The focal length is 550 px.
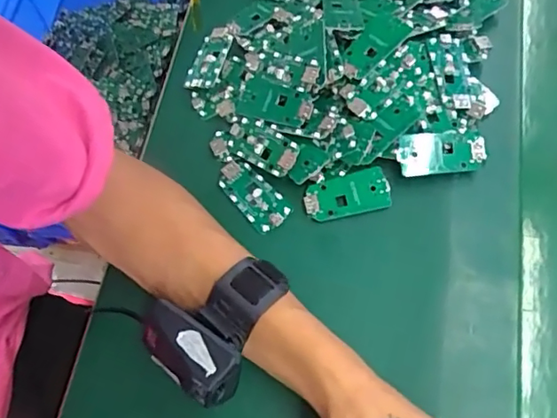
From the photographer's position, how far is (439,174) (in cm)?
41.4

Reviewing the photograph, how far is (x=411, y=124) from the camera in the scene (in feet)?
1.368

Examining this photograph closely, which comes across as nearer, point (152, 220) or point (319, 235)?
point (152, 220)

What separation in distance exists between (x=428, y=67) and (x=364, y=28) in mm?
60

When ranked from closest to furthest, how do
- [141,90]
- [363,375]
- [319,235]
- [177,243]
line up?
[363,375] → [177,243] → [319,235] → [141,90]

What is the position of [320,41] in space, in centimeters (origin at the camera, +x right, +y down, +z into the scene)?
(3.3, -13.3, 43.6)

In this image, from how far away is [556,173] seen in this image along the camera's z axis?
1.419 feet

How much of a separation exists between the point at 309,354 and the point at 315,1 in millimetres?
312

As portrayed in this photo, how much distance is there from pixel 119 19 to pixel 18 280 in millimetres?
644

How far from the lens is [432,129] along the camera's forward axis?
422 millimetres

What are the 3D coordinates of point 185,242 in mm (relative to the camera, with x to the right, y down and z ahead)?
(-60, 21, 354)

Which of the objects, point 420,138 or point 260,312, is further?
point 420,138

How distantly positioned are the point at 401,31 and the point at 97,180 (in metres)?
0.259

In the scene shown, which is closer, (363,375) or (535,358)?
(363,375)

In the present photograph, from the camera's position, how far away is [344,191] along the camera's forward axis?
0.416 meters

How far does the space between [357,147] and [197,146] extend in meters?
0.133

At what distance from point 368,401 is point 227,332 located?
90mm

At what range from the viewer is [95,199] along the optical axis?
1.168 ft

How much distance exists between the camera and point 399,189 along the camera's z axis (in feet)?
1.364

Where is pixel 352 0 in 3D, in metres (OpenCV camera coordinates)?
(0.064, -0.179, 0.473)

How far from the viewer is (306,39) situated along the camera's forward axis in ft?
1.453

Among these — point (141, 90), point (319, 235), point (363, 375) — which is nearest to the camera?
point (363, 375)

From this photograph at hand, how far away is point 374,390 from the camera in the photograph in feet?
0.996
